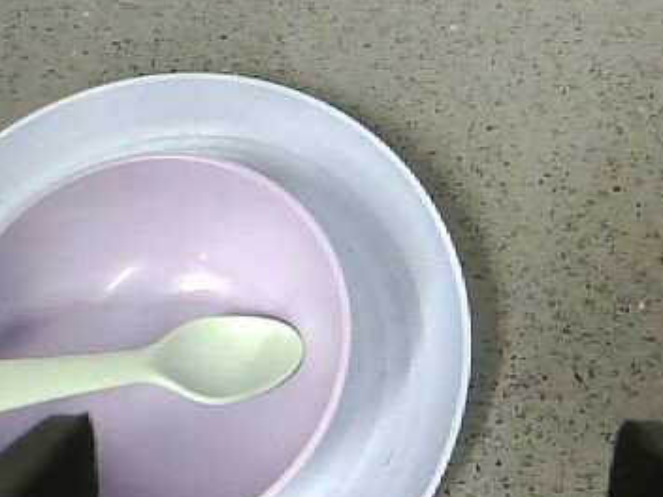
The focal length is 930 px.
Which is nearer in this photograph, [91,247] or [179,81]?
[91,247]

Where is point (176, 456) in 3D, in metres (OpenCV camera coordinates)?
(-0.055, 0.074, 0.335)

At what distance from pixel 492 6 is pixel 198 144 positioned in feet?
0.477

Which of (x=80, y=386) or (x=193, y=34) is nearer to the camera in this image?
(x=80, y=386)

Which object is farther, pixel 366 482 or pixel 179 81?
pixel 179 81

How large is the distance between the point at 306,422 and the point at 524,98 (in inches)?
6.86

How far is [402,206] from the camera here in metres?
0.351

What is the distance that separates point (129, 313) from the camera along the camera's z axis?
36.0 cm

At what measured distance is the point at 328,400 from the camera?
0.940 ft

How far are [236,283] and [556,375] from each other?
0.124 metres

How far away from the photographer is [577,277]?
1.170 feet

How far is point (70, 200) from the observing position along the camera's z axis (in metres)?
0.334

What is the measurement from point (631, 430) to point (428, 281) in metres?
0.229

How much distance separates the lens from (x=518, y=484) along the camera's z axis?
32.7 centimetres

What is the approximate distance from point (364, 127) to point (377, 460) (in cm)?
14.4

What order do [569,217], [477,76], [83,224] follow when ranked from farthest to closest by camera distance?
[477,76] > [569,217] > [83,224]

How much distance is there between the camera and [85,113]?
1.255ft

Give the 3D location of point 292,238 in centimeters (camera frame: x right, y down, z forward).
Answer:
(-1.3, -0.4, 32.4)

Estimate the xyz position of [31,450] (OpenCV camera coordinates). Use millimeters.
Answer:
(-33, 22, 104)

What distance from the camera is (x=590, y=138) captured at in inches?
15.02

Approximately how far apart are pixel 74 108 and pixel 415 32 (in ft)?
0.491

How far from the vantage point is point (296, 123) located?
0.372 metres

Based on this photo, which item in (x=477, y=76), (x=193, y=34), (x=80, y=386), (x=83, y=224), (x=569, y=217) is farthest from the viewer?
(x=193, y=34)
